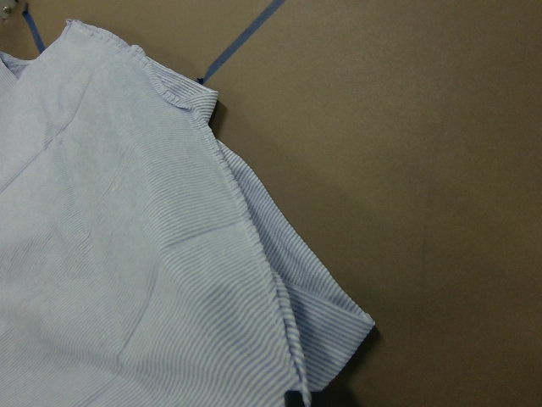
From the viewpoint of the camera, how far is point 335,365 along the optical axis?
0.20 meters

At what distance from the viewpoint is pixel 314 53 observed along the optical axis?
0.931 feet

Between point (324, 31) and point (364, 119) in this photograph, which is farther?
point (324, 31)

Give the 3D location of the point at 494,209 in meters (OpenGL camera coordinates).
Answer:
(0.115, -0.003, -0.202)

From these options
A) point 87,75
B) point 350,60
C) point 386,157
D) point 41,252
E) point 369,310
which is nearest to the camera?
point 369,310

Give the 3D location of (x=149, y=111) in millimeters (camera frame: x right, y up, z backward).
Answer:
(-101, 74, -322)

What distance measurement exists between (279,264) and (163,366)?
86 millimetres

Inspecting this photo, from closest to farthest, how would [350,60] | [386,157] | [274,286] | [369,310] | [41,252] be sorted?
[274,286] → [369,310] → [386,157] → [350,60] → [41,252]

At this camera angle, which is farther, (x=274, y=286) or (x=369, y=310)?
(x=369, y=310)

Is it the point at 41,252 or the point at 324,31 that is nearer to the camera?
the point at 324,31

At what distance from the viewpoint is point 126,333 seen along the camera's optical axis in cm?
24.4

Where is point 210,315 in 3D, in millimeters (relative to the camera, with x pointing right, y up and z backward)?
(-31, -56, -196)

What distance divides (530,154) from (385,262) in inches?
3.64

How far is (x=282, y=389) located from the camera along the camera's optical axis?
167mm

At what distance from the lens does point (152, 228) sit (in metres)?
0.25

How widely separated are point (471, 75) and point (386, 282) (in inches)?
5.10

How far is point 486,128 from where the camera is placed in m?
0.21

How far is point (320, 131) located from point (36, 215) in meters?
0.27

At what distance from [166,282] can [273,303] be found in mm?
72

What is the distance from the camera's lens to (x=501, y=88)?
217mm

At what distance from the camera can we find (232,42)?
325 mm

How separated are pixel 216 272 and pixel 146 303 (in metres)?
0.06

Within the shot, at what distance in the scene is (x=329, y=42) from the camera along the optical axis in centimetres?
28.0
